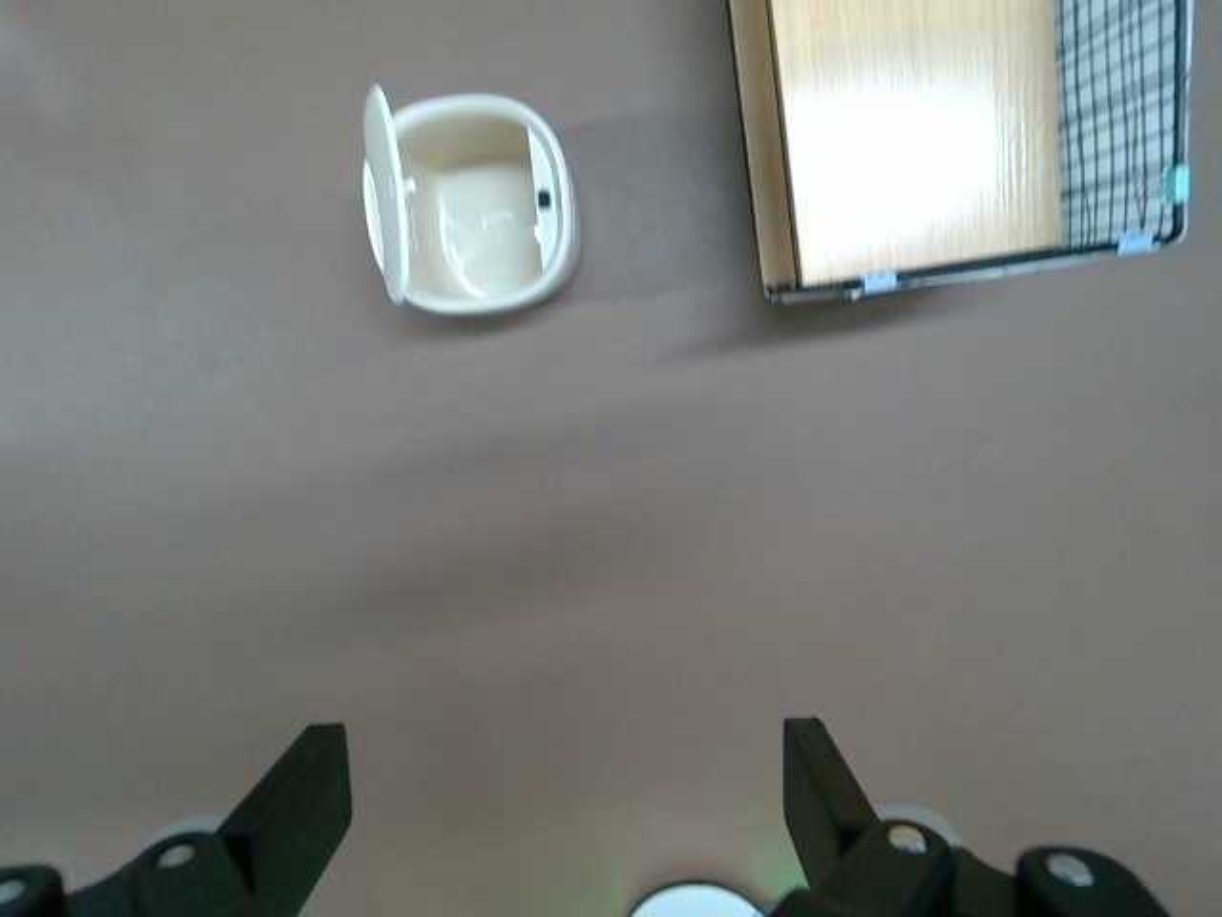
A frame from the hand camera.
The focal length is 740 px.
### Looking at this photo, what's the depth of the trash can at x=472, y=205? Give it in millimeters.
588

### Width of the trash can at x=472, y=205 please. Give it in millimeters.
134

